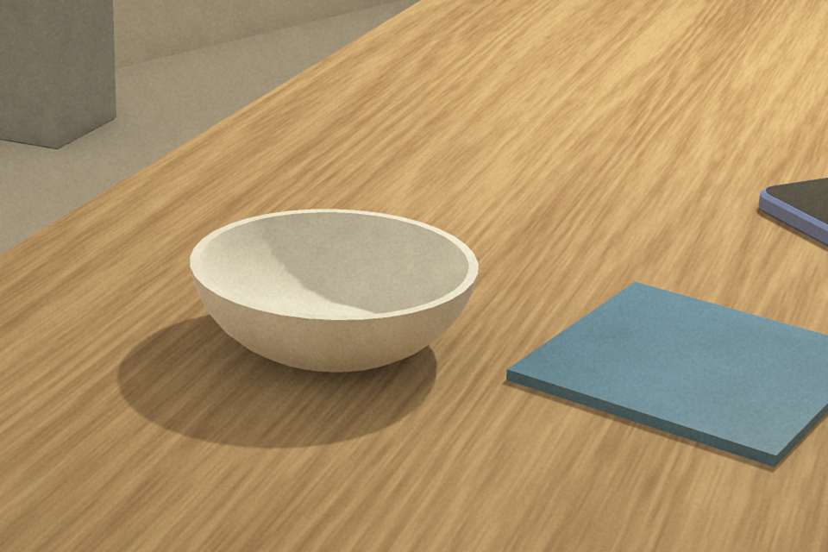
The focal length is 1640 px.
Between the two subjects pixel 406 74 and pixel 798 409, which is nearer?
pixel 798 409

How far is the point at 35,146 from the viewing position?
306.7cm

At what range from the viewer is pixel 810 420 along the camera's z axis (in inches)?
19.15

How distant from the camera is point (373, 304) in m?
0.548

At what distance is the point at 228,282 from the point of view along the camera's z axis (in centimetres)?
53.4

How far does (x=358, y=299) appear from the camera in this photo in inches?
21.68

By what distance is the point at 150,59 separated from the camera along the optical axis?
3635mm

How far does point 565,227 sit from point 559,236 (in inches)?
0.43

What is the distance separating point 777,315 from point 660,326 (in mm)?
49

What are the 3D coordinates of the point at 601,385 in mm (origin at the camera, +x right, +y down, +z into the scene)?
(57, 34, 502)

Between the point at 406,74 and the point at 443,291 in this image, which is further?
the point at 406,74

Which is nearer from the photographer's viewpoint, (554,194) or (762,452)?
(762,452)

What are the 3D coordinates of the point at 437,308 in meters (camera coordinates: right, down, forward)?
(0.007, 0.010, 0.490)

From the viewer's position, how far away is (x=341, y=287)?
0.554 metres

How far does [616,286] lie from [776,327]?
0.204 feet

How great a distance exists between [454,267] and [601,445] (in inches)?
3.52

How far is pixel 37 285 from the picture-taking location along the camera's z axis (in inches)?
22.17

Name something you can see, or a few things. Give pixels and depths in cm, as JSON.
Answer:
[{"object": "tile", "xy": [689, 371], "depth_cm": 51.4}]
